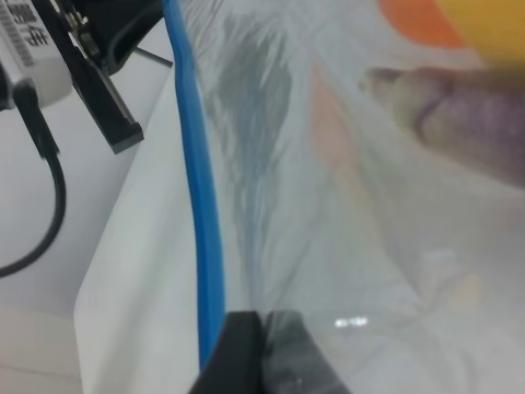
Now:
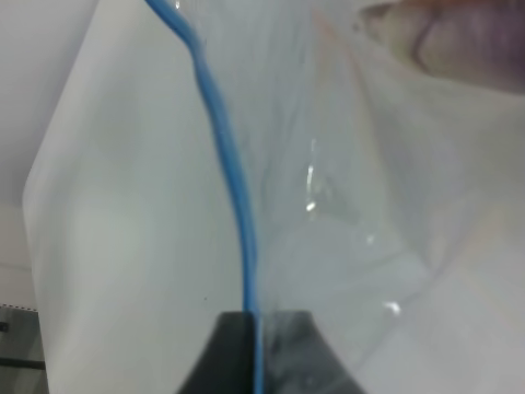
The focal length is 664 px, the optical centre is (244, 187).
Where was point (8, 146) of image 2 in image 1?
[62, 260]
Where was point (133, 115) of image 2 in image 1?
[184, 234]
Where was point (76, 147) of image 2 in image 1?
[128, 263]
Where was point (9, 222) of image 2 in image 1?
[58, 332]
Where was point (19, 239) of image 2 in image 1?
[67, 348]
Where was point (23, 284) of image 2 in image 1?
out of view
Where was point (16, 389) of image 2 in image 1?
out of view
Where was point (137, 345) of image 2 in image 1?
out of view
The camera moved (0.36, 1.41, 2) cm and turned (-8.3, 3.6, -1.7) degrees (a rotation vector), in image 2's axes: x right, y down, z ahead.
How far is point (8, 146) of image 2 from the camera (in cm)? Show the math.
Same point in image 1: (62, 260)
Lens distortion: small
With the camera's turn undone = (62, 260) rotated by (8.3, -3.6, 1.7) degrees = (17, 158)
Disparity in y = 158 - 146 = 12 px
Pixels from centre = 158 - 187 = -29 px
Depth = (focal length · move down - pixels from centre · move ahead) / disparity = (664 · 1.41 - (-29) · 2) / 12 = (936.24 - (-58)) / 12 = 994.24 / 12 = 82.9 cm
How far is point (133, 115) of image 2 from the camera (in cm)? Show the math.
Same point in image 1: (184, 234)
Lens distortion: small
With the camera's turn undone = (184, 234) rotated by (8.3, -3.6, 1.7) degrees = (142, 135)
Disparity in y = 135 - 115 = 20 px
Pixels from centre = 135 - 187 = -52 px
Depth = (focal length · move down - pixels from centre · move ahead) / disparity = (664 · 1.41 - (-52) · 2) / 20 = (936.24 - (-104)) / 20 = 1040.24 / 20 = 52.0 cm
